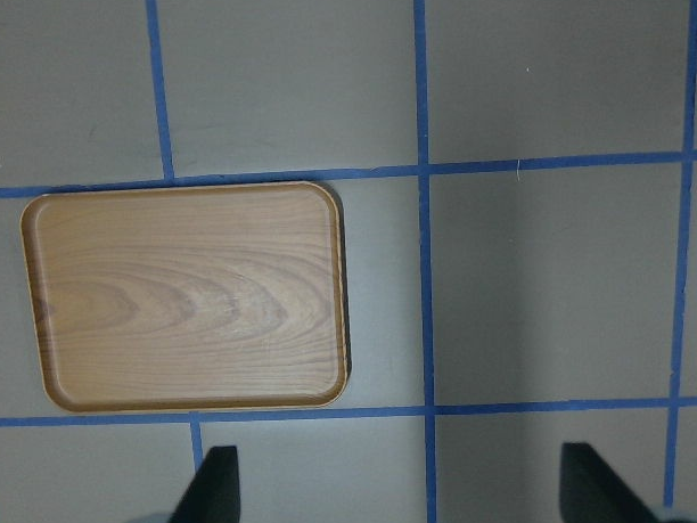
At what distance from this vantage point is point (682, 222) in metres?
0.489

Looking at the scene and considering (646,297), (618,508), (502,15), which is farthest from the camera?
(646,297)

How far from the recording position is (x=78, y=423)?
1.815 ft

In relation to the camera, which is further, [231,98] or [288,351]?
[288,351]

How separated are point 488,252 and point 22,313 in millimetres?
469

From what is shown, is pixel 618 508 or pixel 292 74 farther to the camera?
pixel 292 74

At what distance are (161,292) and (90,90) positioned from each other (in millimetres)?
201

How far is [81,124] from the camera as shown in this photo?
50.4 centimetres

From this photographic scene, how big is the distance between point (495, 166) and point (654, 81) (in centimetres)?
15.8

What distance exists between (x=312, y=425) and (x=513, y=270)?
0.254 meters

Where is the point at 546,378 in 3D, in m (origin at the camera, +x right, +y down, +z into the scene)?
(0.196, 0.117, 0.519)

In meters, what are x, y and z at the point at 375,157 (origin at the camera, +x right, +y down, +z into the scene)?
(0.025, -0.097, 0.495)

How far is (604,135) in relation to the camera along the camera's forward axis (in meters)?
0.480

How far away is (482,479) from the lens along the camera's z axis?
0.540 meters

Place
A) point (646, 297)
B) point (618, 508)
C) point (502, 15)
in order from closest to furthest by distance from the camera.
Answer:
1. point (618, 508)
2. point (502, 15)
3. point (646, 297)

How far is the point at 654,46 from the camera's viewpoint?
0.466 m

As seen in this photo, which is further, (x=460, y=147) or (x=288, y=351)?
(x=288, y=351)

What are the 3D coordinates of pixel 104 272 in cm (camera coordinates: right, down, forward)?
(-24.2, 1.1, 52.5)

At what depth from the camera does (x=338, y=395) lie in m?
0.531

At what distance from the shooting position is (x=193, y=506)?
0.116 metres

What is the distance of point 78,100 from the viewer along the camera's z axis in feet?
1.643

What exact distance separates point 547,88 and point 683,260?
20.9cm

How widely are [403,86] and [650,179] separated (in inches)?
9.65
